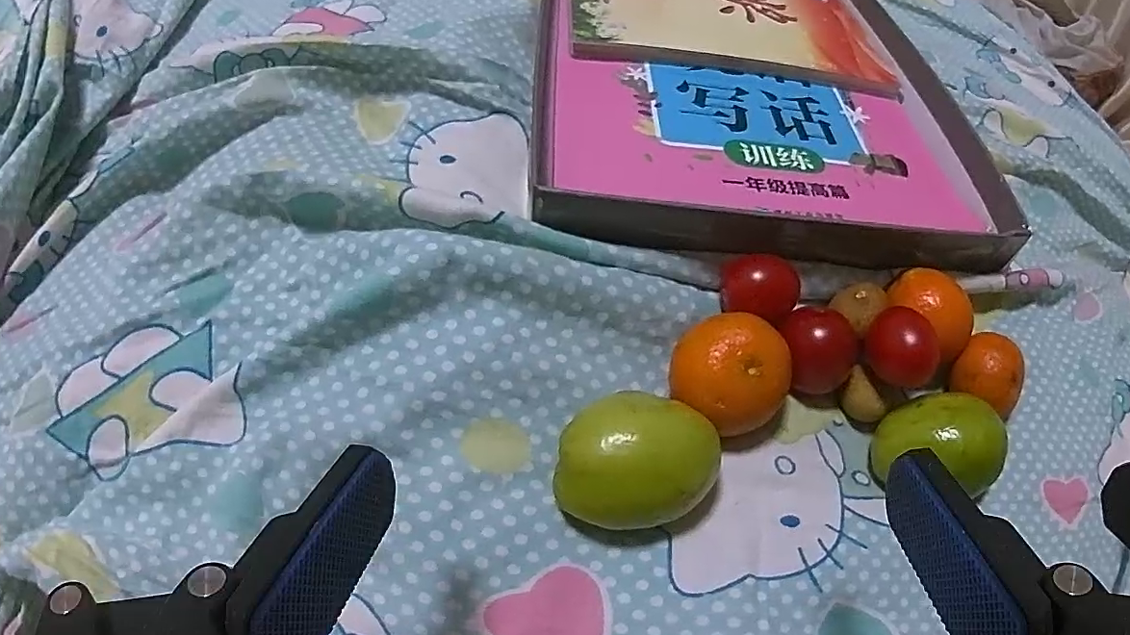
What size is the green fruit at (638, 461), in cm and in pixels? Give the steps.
Physical span ≈ 4.0 cm
Endpoints: (627, 529), (649, 394)
Apparent span = √((649 - 627)² + (529 - 394)²) = 137 px
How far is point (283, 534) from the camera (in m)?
0.07
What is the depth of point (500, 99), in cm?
25.6
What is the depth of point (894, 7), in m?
0.45
